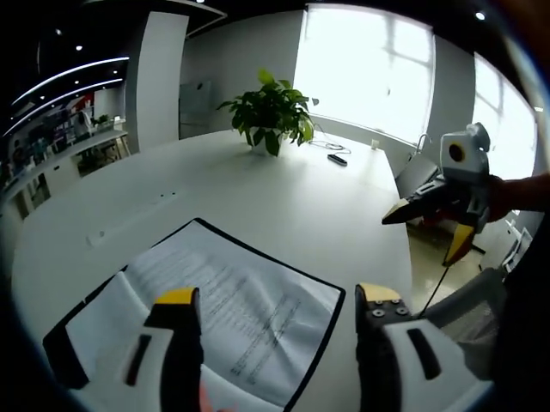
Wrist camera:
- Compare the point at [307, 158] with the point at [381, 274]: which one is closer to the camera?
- the point at [381, 274]
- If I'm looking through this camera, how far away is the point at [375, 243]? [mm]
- approximately 349 mm
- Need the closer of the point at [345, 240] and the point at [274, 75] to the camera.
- the point at [345, 240]
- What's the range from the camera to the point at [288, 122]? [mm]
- approximately 588 mm
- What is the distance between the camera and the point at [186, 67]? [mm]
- approximately 2344 mm
